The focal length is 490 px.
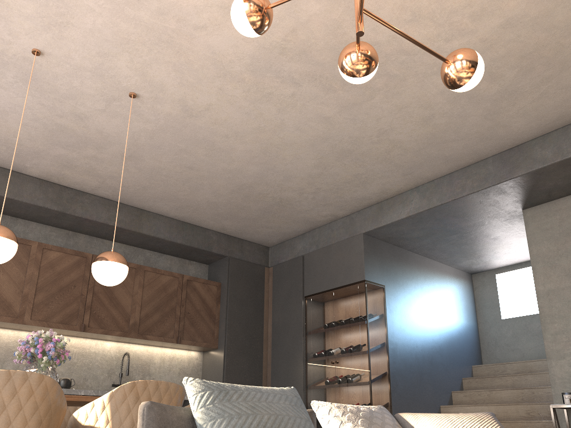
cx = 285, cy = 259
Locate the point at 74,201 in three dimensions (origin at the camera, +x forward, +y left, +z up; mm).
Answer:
(5311, 2276, 622)

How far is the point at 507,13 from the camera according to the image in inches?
120

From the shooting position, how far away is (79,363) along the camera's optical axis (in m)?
5.41

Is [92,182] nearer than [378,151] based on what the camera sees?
No

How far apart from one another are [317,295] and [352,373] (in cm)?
111

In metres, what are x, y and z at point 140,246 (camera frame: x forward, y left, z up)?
(6.18, 1.82, 0.16)

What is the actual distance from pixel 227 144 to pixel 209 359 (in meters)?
2.99

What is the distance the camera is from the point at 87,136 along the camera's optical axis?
438 cm

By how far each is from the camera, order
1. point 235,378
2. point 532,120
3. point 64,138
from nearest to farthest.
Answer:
point 532,120 → point 64,138 → point 235,378

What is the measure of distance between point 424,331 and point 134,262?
12.0 feet

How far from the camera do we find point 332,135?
4.34 m

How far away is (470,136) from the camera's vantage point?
434 centimetres

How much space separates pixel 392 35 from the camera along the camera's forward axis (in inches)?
127

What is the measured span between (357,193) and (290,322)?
1.91 m

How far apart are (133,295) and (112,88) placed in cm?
258

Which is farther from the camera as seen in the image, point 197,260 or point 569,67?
point 197,260

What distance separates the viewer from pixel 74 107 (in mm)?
3984

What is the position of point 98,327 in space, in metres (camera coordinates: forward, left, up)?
(5.30, 2.01, -0.74)

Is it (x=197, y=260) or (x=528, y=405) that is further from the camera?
(x=197, y=260)

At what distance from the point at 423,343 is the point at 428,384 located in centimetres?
49

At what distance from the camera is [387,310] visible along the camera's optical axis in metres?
5.65

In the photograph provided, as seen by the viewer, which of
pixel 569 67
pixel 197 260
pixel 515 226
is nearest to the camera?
pixel 569 67

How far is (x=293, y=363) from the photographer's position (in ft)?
19.9
